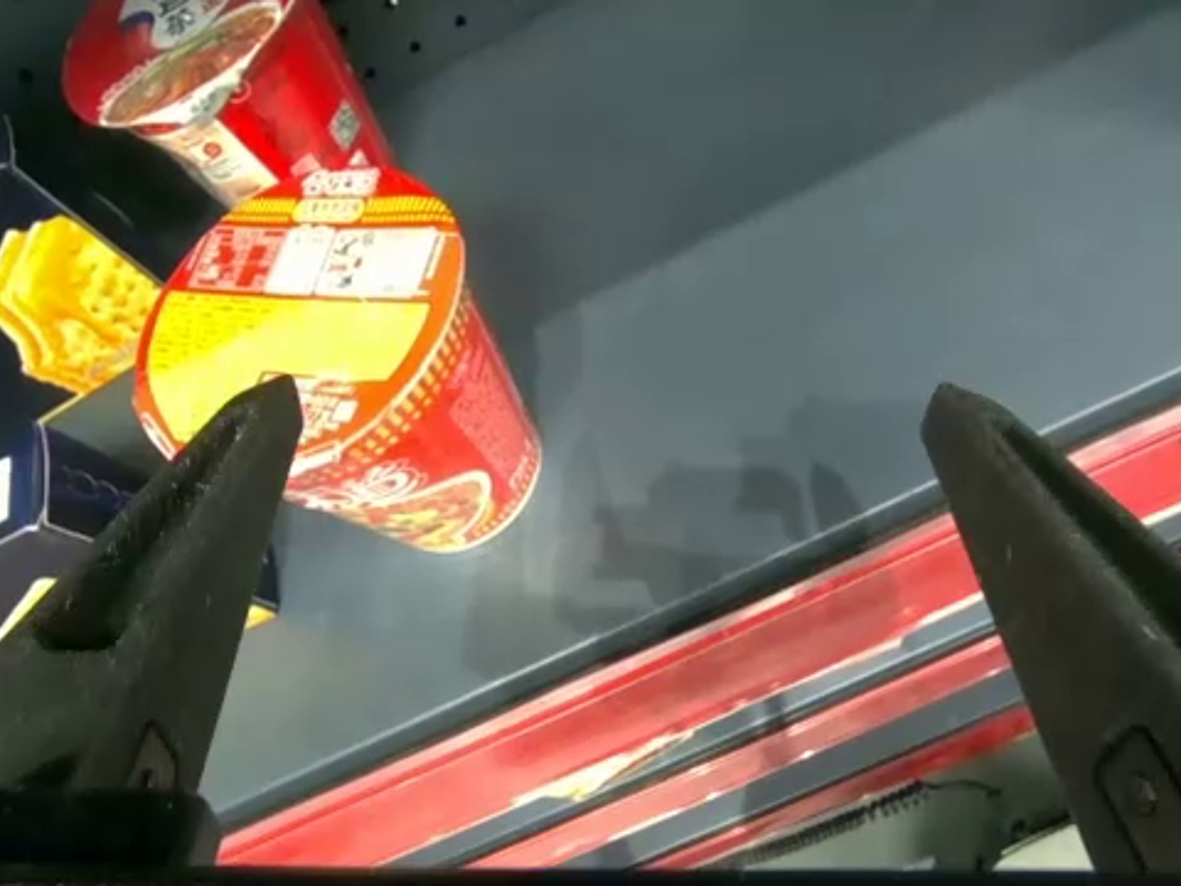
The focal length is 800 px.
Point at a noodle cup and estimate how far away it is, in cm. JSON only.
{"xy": [217, 75], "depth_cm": 26.0}
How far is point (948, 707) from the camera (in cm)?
67.2
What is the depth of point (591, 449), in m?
0.283
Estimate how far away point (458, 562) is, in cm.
28.1
